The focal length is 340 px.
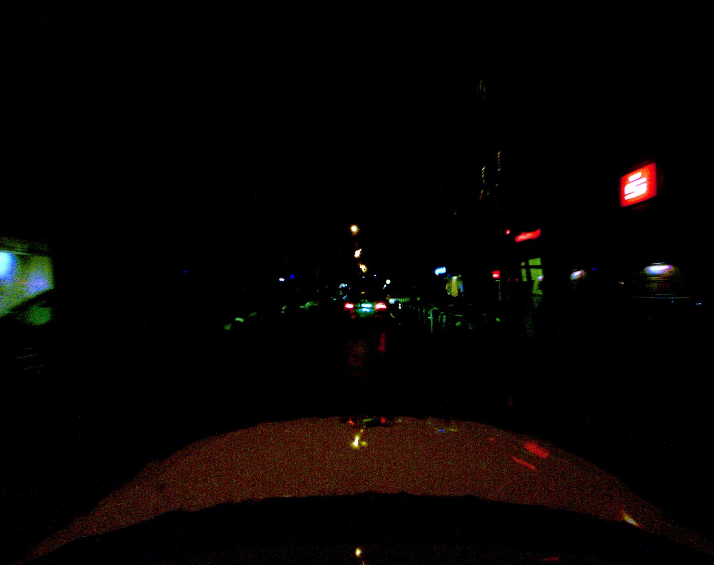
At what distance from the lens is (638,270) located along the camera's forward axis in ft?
38.0

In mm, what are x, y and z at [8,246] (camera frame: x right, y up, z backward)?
(-9759, 982, -9760)

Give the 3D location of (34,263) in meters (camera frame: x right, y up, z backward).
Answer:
(-9.46, 0.54, -10.21)

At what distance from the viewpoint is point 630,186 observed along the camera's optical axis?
894 cm

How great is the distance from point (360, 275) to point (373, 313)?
194 cm

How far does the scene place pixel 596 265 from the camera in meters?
10.5

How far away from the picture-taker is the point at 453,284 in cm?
4174

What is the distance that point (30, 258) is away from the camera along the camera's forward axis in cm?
1015

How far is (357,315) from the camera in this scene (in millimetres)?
16425

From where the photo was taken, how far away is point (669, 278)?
1105 cm

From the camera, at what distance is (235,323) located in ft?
46.6

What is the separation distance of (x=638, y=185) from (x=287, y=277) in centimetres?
3498

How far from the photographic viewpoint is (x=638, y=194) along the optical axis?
28.6 feet

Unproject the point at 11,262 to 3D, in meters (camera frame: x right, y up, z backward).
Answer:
(-9.66, 0.54, -9.75)
